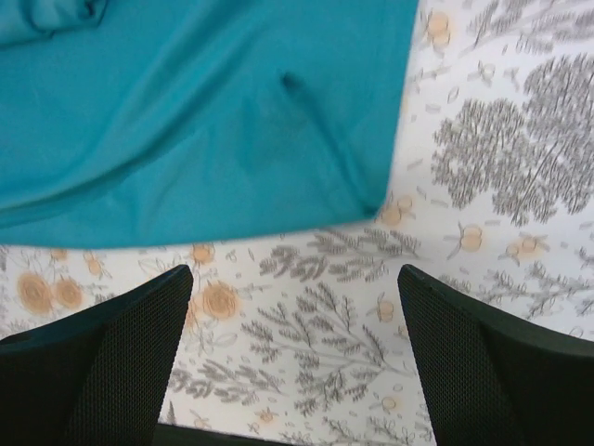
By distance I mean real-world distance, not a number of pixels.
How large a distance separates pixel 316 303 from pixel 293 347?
40 mm

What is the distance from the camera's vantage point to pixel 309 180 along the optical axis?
23.0 cm

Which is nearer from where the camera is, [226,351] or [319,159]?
[319,159]

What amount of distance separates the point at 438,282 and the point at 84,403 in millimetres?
105

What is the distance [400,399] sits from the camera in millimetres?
244

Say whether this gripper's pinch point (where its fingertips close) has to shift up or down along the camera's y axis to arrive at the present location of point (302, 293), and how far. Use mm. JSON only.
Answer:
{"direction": "down", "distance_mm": 26}

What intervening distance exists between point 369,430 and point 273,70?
25.0 cm

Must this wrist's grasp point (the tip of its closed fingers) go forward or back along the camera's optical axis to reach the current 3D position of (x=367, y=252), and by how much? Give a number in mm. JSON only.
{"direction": "forward", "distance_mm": 81}

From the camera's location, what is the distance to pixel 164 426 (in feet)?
1.023

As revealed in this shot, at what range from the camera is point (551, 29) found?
7.07 inches

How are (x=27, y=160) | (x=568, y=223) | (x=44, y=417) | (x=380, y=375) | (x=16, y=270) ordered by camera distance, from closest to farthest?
(x=44, y=417), (x=568, y=223), (x=380, y=375), (x=27, y=160), (x=16, y=270)

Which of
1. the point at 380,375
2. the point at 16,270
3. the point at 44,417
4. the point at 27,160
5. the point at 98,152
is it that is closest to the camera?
the point at 44,417

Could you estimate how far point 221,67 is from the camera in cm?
23.2

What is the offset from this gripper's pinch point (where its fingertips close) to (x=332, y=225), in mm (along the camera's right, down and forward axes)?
(24, -20, 83)

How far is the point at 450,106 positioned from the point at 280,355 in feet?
0.646

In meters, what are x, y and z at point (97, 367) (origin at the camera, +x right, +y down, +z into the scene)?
(-0.045, 0.031, 0.081)

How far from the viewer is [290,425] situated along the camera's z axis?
0.274 meters

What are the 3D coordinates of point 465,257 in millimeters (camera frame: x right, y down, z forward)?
(99, 18, 213)

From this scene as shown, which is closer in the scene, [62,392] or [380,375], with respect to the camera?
[62,392]

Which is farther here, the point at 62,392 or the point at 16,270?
the point at 16,270

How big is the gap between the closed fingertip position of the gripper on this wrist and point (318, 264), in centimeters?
9.3

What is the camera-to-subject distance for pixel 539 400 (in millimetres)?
62

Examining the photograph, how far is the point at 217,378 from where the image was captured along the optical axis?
284 mm

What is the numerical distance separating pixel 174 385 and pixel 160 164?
0.588ft

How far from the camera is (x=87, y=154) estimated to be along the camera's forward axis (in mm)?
275

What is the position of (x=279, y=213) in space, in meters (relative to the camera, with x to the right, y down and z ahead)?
(-0.012, -0.009, 0.240)

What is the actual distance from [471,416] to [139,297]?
0.093 metres
